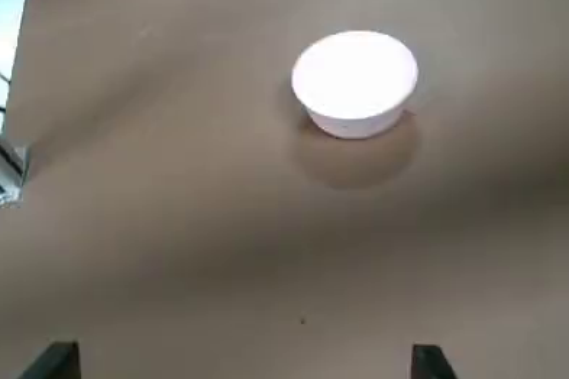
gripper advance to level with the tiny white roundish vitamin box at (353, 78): 408 millimetres.
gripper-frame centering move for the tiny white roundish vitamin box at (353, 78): Right 73 millimetres, up 89 millimetres.
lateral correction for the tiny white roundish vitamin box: Right.
